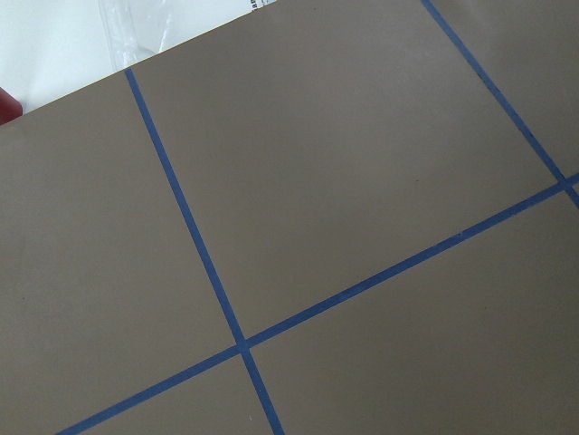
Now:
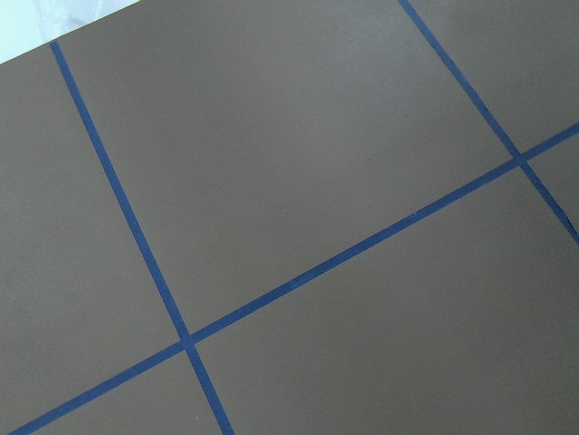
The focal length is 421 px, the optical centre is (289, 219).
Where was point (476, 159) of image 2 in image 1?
[521, 183]
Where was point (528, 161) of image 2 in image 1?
[573, 186]
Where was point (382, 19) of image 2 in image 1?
[429, 49]
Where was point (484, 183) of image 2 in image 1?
[529, 206]
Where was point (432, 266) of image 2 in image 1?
[477, 284]
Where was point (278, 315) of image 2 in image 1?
[327, 325]
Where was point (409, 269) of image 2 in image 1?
[454, 286]
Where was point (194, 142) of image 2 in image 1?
[252, 162]
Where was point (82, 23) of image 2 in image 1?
[150, 52]
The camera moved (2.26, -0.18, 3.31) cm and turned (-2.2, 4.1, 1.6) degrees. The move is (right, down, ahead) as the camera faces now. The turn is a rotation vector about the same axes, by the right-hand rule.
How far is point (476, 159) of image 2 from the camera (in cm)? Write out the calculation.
Match in image 1: (521, 183)
Lens distortion: small
Corrected for the turn = (521, 183) rotated by (2.2, -4.1, -1.6) degrees = (483, 162)
Disparity in x = 483 - 476 = 7 px, too small to triangulate
Estimated depth ~ 45.6 cm
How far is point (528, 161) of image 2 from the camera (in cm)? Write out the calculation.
Match in image 1: (573, 186)
Lens distortion: small
Corrected for the turn = (573, 186) rotated by (2.2, -4.1, -1.6) degrees = (531, 164)
Disparity in x = 531 - 528 = 3 px, too small to triangulate
Estimated depth ~ 45.4 cm
